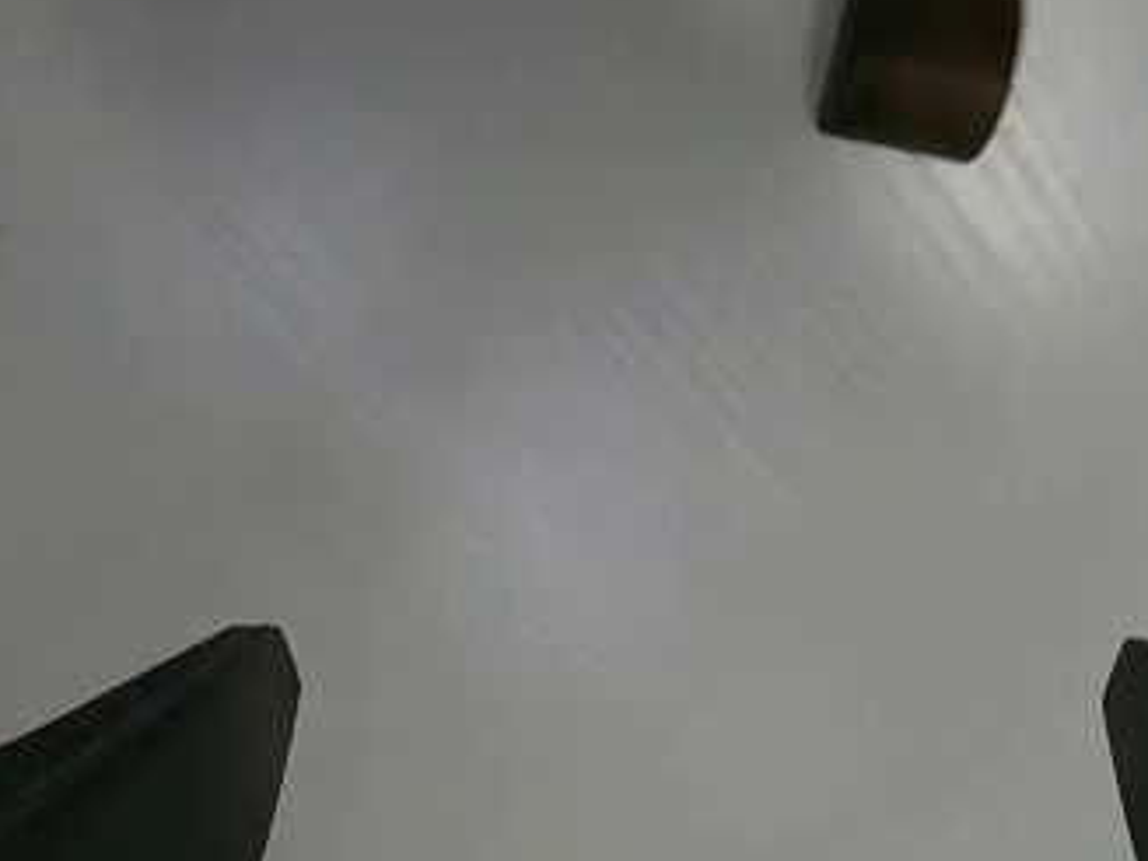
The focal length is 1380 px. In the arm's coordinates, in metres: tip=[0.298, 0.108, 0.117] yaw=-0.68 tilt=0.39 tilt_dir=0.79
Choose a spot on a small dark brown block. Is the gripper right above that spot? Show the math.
Small dark brown block: pixel (936, 26)
Going straight down, the gripper lands at: (663, 272)
Offset right in the image ≈ 0.046 m
Offset up in the image ≈ 0.048 m
Image right, in the arm's axes = (cos(yaw), sin(yaw)) = (cos(-0.68), sin(-0.68)) = (0.778, -0.629)
Image up, in the arm's axes = (-sin(yaw), cos(yaw)) = (0.629, 0.778)
Move = offset right × image right + offset up × image up = 0.046 × (0.778, -0.629) + 0.048 × (0.629, 0.778) = (0.066, 0.008) m
Goal = tip + move = (0.298, 0.108) + (0.066, 0.008) = (0.364, 0.116) m
Length of the move = √(0.066² + 0.008²) = 0.066 m
Lined up (within 0.02 m)? 0.066 ≥ 0.02, so no
